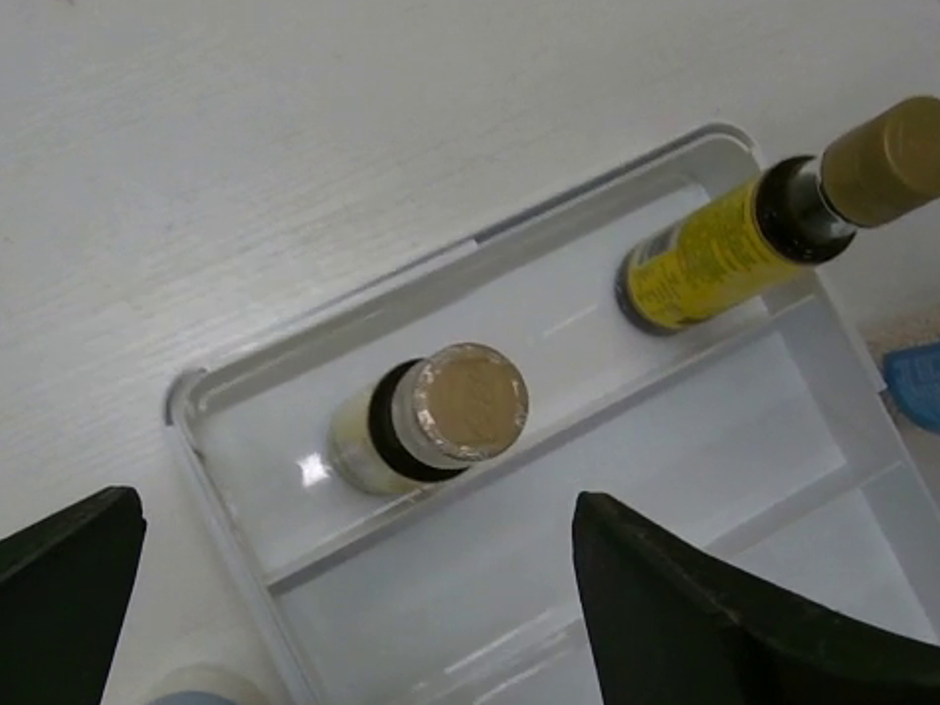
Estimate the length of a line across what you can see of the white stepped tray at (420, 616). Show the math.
Physical size: about 27.2 cm
Edges: (291, 688), (880, 406)
Size in the image = sqrt((880 - 291)^2 + (688 - 406)^2) = 653 px
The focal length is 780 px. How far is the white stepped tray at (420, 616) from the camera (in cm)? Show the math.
Depth = focal length * physical size / size in the image = 780 * 27.2 / 653 = 32.5 cm
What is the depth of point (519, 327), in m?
0.344
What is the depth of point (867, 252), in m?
0.375
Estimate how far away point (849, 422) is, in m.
0.346
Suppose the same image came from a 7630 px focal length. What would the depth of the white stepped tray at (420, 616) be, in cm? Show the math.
Depth = focal length * physical size / size in the image = 7630 * 27.2 / 653 = 317.8 cm
